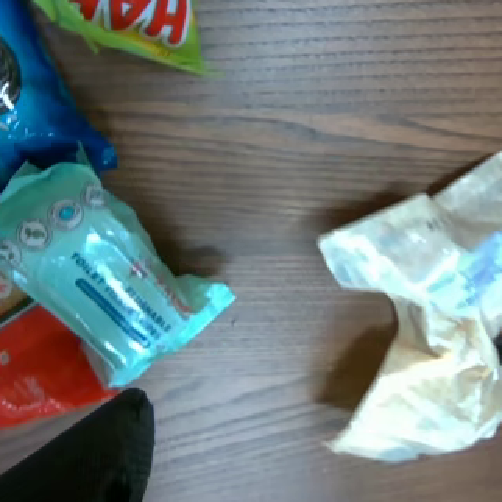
With respect to the teal wipes pack, does a rightward slide of the gripper in the camera image move it toward it or away from it?
away from it

Compared with the right side of the image, does the left side show less or more of the teal wipes pack?
more

